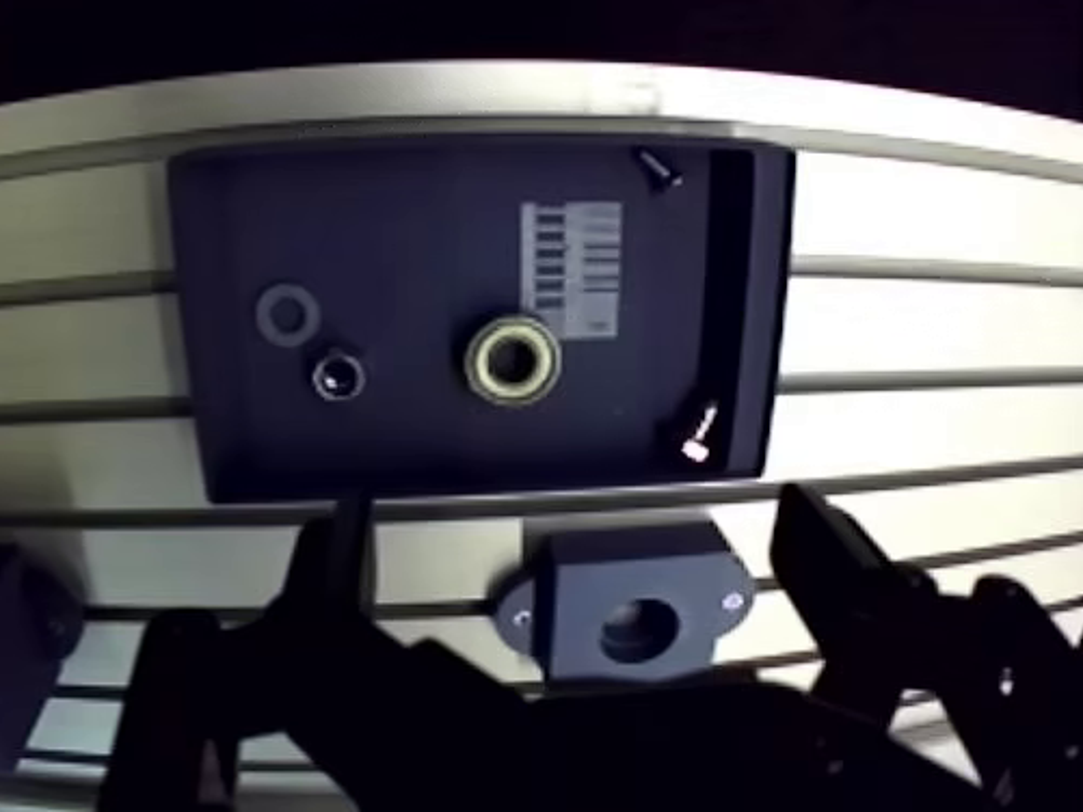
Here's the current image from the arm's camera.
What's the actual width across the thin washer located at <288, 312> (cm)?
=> 2.3
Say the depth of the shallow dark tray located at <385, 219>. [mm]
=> 281
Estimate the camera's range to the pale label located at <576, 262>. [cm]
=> 29.0
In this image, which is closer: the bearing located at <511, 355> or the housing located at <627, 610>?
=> bearing
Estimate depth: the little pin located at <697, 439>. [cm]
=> 30.3
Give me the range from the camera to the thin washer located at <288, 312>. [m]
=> 0.292
